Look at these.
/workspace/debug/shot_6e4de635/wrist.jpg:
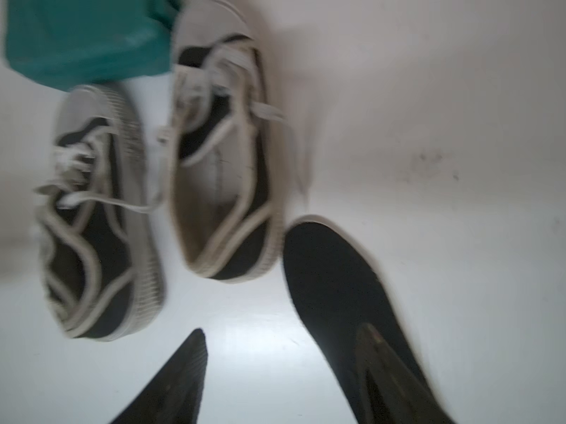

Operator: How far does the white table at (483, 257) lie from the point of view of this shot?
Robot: It's about 207 millimetres away.
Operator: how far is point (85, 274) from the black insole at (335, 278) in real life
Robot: Best guess: 233 millimetres.
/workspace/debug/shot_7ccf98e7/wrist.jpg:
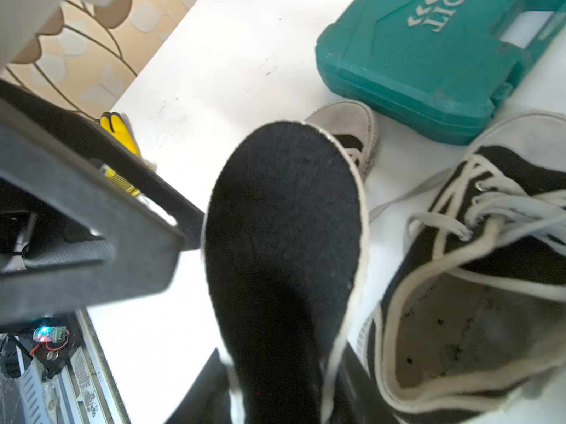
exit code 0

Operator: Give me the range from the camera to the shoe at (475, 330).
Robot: Close to 180 millimetres.
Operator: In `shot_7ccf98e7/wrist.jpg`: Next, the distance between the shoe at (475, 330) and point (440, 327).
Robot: 22 millimetres or so.
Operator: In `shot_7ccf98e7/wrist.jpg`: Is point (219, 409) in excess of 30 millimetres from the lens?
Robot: Yes
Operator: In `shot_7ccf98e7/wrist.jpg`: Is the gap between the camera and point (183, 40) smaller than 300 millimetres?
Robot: No
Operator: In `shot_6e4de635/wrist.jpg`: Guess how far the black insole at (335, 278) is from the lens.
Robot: Looks like 222 millimetres.
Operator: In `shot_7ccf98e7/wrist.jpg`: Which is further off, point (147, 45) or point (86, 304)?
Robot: It would be point (147, 45).
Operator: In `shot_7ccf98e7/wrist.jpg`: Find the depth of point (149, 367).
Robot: 276 millimetres.
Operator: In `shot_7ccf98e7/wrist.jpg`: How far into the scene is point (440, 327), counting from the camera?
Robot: I'd estimate 186 millimetres.
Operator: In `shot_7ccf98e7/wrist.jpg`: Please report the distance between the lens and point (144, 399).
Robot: I'd estimate 266 millimetres.
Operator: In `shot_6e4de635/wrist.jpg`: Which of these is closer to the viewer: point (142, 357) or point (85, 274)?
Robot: It looks like point (85, 274) is nearer.
